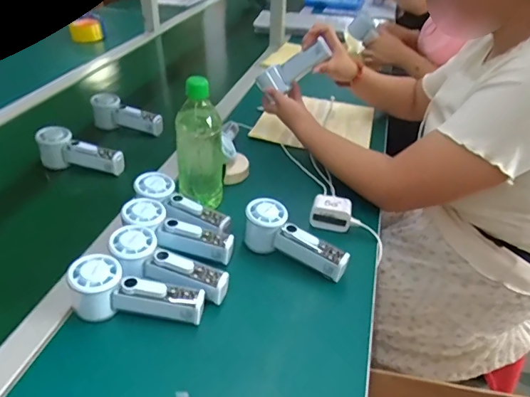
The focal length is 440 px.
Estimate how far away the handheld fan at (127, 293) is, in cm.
51.1
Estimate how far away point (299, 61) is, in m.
0.849
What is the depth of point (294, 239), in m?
0.586
